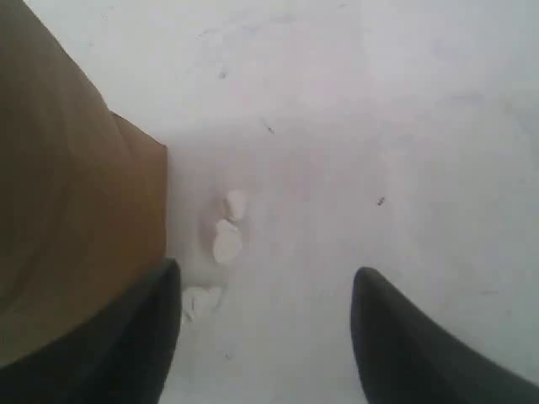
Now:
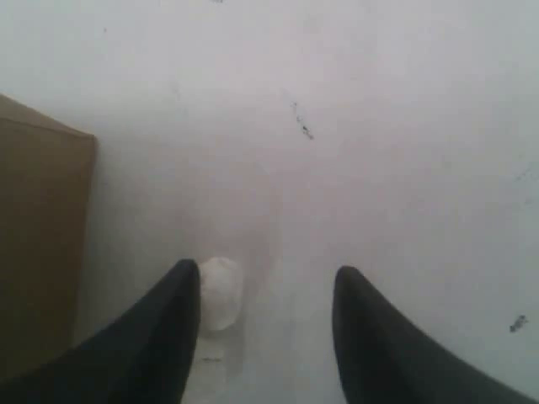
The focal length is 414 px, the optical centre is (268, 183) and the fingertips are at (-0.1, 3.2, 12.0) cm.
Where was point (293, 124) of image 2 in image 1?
[264, 127]
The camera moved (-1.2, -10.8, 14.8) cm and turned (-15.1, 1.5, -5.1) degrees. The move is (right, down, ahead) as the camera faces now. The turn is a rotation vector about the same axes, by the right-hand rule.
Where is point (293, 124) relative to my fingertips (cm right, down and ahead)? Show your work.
Same point in image 1: (264, 127)
Lens distortion: small
With the camera's turn undone = (264, 127) rotated by (15.1, -1.5, 5.1) degrees = (263, 8)
Parallax in y = 8 - 124 = -116 px
Pixels from centre = 8 - 183 = -175 px
Depth = (focal length × move down - pixels from centre × move ahead) / parallax = (414 × (-10.8) - (-175) × 14.8) / (-116) = (-4471.2 - (-2590)) / (-116) = -1881.2 / (-116) = 16.2 cm
Right of the camera = (x - centre x) × depth / focal length = (293 - 268) × 16.2 / 414 = 1.0 cm
Down from the camera = (y - centre y) × depth / focal length = (124 - 183) × 16.2 / 414 = -2.3 cm
From the fingertips = (right, down, depth) - fingertips = (1.0, -2.3, 16.2) - (-0.1, 3.2, 12.0) = (1.1, -5.5, 4.2) cm
Between the fingers? no
